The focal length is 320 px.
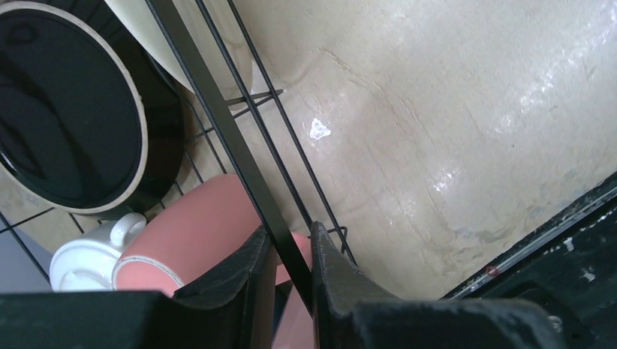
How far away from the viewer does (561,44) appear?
20.7 cm

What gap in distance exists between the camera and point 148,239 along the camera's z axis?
18.6 centimetres

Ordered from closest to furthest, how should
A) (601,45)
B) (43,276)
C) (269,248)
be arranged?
(269,248) → (601,45) → (43,276)

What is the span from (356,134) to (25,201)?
1.280ft

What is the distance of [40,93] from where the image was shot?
0.862 ft

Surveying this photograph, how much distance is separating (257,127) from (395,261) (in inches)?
6.65

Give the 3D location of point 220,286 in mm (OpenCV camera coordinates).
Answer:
(-21, 27, 77)

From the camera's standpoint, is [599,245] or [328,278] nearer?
[328,278]

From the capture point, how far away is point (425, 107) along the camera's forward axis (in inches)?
9.44

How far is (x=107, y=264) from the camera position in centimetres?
27.0

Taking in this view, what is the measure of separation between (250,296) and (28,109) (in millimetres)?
306

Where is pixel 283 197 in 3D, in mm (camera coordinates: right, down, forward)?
(-22, 20, 291)

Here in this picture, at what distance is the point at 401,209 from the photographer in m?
0.271

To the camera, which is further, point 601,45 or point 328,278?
point 601,45

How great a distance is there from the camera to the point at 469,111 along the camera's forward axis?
0.766ft

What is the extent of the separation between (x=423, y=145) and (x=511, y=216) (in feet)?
0.294

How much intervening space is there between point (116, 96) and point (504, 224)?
0.318 meters

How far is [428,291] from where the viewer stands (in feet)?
0.953

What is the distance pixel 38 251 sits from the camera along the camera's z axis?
1.300 ft

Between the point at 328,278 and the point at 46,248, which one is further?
the point at 46,248

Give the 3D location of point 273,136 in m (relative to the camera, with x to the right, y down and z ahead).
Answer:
(-0.030, -0.032, 0.277)

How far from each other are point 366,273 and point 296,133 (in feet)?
0.474

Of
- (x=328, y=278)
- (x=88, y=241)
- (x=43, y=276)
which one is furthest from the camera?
(x=43, y=276)
